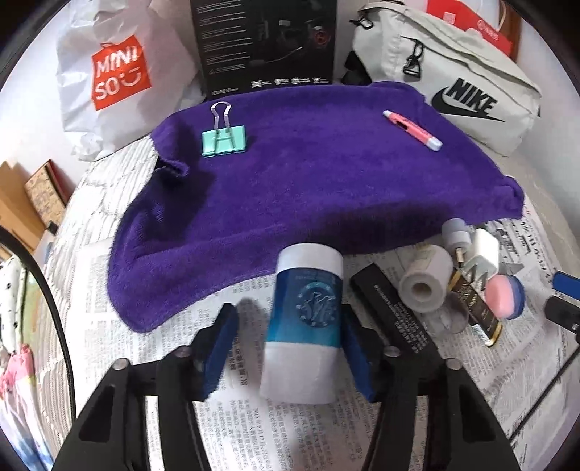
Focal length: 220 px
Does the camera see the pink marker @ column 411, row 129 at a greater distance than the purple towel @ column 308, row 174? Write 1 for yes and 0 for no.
1
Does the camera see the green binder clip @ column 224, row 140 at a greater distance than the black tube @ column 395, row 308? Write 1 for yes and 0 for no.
1
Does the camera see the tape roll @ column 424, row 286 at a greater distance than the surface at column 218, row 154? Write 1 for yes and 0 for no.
0
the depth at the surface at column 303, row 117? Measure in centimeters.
22.7 centimeters
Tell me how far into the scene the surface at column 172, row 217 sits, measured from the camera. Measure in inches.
5.6 inches
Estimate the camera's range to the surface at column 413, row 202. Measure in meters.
0.115 meters
